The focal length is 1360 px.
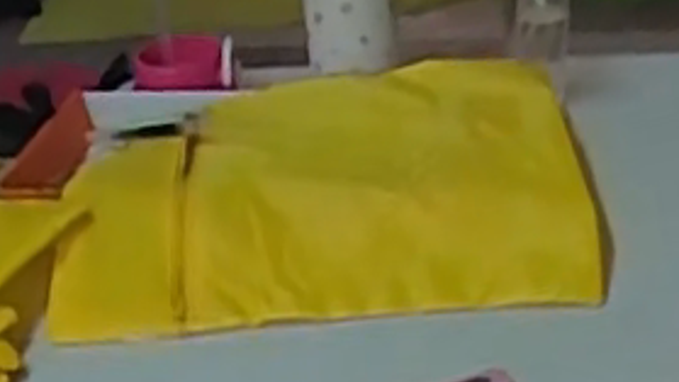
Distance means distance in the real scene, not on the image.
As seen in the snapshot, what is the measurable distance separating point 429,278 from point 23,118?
35.6 centimetres

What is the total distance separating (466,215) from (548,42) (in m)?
0.28

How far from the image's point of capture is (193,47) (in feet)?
3.51

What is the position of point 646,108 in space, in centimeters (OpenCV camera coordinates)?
(25.1, -6.7, 109.8)

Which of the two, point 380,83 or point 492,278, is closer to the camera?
point 492,278

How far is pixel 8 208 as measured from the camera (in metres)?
0.89

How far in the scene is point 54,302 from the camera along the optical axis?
805mm

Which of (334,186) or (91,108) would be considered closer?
(334,186)

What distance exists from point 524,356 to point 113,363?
233 millimetres

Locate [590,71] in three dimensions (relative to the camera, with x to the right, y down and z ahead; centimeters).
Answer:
(19.9, -9.5, 106.8)

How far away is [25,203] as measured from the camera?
0.88 meters

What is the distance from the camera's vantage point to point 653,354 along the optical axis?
2.369 feet

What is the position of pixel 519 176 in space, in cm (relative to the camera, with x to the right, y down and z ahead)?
(11.2, -0.9, 84.1)

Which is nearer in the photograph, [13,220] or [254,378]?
[254,378]

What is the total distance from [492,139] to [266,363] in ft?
0.71

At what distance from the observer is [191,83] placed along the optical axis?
103.2 centimetres

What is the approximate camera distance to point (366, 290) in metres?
0.81

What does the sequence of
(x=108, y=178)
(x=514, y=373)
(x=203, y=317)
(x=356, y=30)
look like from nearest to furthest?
1. (x=514, y=373)
2. (x=203, y=317)
3. (x=108, y=178)
4. (x=356, y=30)

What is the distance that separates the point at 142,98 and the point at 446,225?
1.030 feet

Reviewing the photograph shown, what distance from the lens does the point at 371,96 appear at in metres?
0.97

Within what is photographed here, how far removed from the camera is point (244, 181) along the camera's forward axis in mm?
871

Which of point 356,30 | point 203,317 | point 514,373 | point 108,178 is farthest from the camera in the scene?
point 356,30

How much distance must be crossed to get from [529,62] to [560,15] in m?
0.04
